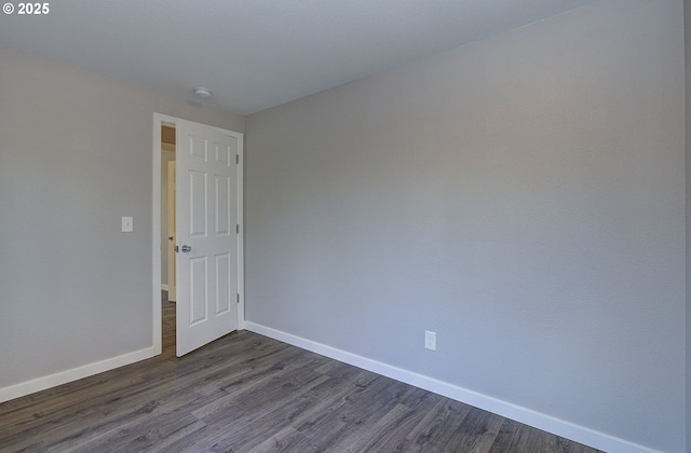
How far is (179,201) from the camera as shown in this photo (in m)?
2.88

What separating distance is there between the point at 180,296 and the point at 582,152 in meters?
3.14

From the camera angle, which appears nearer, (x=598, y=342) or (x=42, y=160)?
(x=598, y=342)

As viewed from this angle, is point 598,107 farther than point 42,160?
No

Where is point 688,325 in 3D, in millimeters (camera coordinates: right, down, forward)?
(1568, 452, 1486)

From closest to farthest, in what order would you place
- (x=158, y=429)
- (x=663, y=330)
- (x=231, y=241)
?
(x=663, y=330)
(x=158, y=429)
(x=231, y=241)

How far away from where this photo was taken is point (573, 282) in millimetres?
1768

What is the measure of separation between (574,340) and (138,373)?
3009mm

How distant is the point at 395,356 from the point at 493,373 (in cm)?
70

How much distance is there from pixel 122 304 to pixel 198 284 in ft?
1.95

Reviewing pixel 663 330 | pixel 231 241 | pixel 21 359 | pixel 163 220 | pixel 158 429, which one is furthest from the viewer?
pixel 163 220

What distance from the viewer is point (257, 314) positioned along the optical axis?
136 inches

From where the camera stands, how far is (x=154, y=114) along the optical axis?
2.82 metres

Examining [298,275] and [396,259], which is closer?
[396,259]

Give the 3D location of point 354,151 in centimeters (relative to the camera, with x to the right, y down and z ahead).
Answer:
(7, -61, 264)

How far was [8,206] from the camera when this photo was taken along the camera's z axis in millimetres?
2129

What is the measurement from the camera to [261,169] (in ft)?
11.0

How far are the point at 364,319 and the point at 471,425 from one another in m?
1.01

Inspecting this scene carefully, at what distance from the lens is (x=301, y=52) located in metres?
2.19

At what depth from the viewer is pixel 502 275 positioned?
1.99 m

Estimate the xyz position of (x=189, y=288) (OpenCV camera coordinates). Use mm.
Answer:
(-1420, 565, 2957)

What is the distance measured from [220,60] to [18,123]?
1.39m

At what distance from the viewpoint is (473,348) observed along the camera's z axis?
2.10 metres
